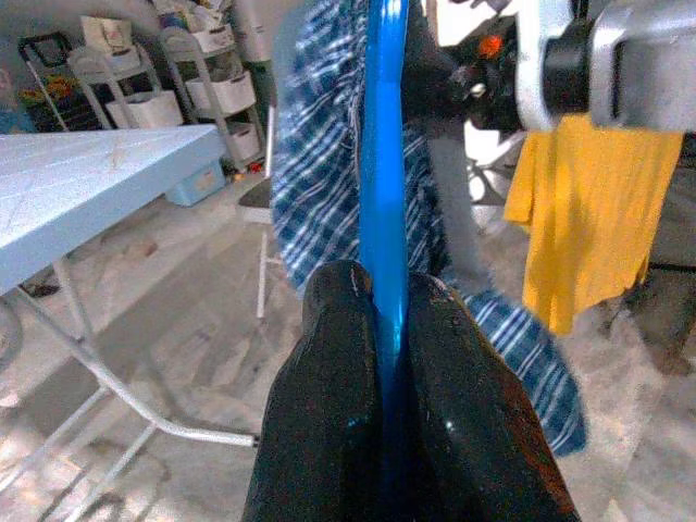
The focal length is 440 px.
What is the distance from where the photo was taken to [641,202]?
31.70 inches

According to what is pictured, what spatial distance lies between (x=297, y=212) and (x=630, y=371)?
108.4 centimetres

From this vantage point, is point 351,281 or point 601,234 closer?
point 351,281

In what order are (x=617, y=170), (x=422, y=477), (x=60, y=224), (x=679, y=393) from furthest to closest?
(x=679, y=393) > (x=617, y=170) > (x=60, y=224) > (x=422, y=477)

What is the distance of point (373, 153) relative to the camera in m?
0.108

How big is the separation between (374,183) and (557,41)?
0.591ft

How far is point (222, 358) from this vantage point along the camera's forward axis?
124.0cm

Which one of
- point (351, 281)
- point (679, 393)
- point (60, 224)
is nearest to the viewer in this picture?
point (351, 281)

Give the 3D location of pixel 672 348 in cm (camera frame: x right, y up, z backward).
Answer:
(78.7, -21.3, -105.6)

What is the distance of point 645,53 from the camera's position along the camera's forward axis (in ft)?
0.644

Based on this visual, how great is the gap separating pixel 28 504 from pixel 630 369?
1.416 m

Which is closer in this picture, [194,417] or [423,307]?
[423,307]

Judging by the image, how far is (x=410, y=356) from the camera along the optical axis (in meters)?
0.069

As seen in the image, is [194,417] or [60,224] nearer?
[60,224]

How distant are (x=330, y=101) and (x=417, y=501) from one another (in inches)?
7.55

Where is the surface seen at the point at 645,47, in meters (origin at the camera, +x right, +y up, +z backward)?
(0.133, 0.096, -0.195)

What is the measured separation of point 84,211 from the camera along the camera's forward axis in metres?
0.495

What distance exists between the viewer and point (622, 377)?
1008 mm

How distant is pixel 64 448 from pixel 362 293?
51.66 inches

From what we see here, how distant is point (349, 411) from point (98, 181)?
594mm

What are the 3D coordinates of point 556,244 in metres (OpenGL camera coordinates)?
(0.401, 0.033, -0.846)

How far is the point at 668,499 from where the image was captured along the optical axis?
810 mm

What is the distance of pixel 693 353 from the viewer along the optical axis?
40.50 inches
